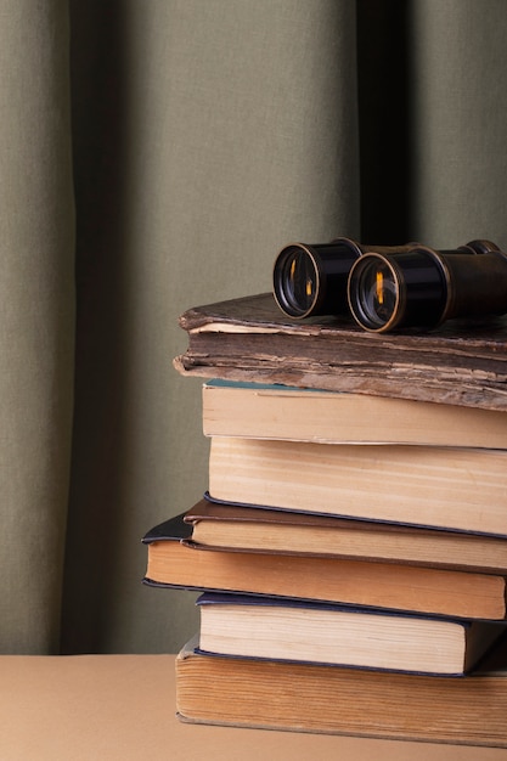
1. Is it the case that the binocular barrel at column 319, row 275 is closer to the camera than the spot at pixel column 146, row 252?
yes
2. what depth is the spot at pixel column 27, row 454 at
39.7 inches
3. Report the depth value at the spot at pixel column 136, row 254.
42.4 inches
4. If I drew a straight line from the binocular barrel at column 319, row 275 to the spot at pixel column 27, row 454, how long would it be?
11.2 inches
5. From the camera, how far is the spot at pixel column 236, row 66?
40.4 inches
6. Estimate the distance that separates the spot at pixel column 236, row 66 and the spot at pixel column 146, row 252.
5.7 inches
